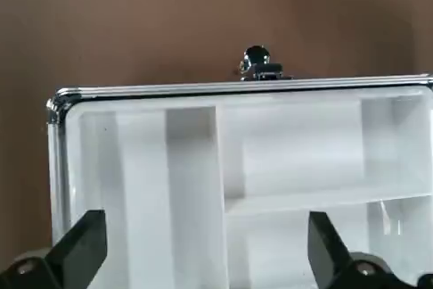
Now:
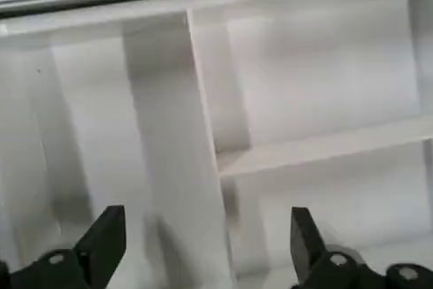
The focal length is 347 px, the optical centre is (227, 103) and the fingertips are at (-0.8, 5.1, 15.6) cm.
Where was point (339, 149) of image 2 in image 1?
[306, 204]
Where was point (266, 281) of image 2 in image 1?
out of view
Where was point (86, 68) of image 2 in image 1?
[138, 132]
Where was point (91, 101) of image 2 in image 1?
[138, 154]
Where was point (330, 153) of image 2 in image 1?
[302, 206]
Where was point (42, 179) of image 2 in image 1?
[98, 201]
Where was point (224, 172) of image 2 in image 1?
[228, 213]
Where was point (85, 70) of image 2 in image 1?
[137, 134]
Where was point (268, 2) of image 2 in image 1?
[272, 103]
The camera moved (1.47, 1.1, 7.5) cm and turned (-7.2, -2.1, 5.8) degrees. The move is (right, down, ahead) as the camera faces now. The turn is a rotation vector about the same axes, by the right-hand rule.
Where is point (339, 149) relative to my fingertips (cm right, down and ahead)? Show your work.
In image 1: (306, 204)
Lens distortion: small
Without the rotation = (306, 204) rotated by (7.2, 2.1, -5.8) degrees = (325, 150)
Parallax in x = 325 - 339 = -14 px
Pixels from centre = 325 - 227 = 98 px
Depth = (focal length * move right - pixels from centre * move ahead) / parallax = (347 * 1.47 - 98 * 7.5) / (-14) = (510.09 - 735) / (-14) = -224.91 / (-14) = 16.1 cm
Right of the camera = (x - centre x) * depth / focal length = (339 - 227) * 16.1 / 347 = 5.2 cm
Down from the camera = (y - centre y) * depth / focal length = (149 - 103) * 16.1 / 347 = 2.1 cm
Offset = (right, down, depth) - fingertips = (5.2, 2.1, 16.1) - (-0.8, 5.1, 15.6) = (6.0, -3.0, 0.5) cm
If I closed now, would that point be between the fingertips? no
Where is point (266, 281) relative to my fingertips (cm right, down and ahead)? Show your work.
In image 1: out of view, so can't triangulate
Estimated depth ~ 17.0 cm
Right of the camera = (x - centre x) * depth / focal length = (266 - 227) * 17.0 / 347 = 1.9 cm
Down from the camera = (y - centre y) * depth / focal length = (281 - 103) * 17.0 / 347 = 8.7 cm
Offset = (right, down, depth) - fingertips = (1.9, 8.7, 17.0) - (-0.8, 5.1, 15.6) = (2.7, 3.6, 1.4) cm
If I closed now, would that point be between the fingertips? no
